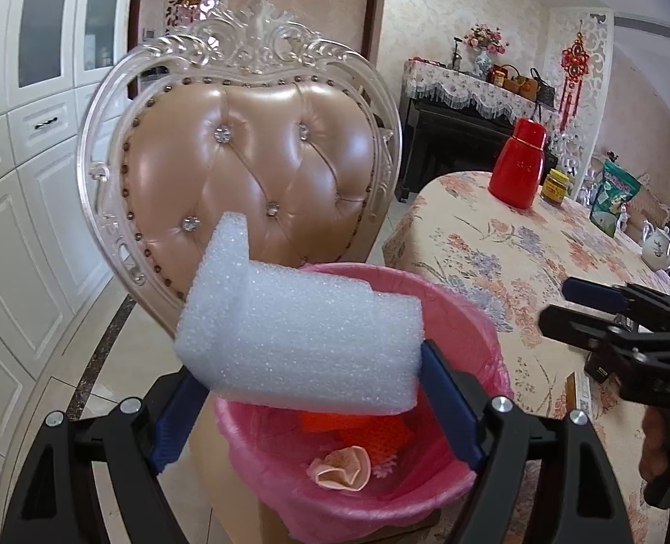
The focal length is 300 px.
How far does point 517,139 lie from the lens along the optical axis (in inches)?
23.85

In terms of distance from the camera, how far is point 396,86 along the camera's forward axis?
226.0 cm

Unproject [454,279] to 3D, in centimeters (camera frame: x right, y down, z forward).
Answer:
(16.1, 1.0, 38.0)

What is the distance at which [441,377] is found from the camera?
9.1cm

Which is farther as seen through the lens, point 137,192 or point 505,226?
point 505,226

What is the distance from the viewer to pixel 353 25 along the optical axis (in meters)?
2.78

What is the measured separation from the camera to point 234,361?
0.291ft

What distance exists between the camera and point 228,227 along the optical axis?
9.1cm

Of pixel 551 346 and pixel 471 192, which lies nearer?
pixel 551 346

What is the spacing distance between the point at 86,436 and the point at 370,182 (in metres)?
0.55

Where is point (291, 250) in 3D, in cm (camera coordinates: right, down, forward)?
(-7.1, -3.6, 47.8)

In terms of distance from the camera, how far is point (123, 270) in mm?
330

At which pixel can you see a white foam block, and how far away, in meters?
[298,336], 0.099 meters

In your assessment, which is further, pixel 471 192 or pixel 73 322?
pixel 73 322

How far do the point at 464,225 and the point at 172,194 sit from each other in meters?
0.48

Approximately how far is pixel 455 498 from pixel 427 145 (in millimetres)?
2469

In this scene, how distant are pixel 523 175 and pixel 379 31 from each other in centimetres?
234.4

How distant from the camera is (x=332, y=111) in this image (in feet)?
1.41
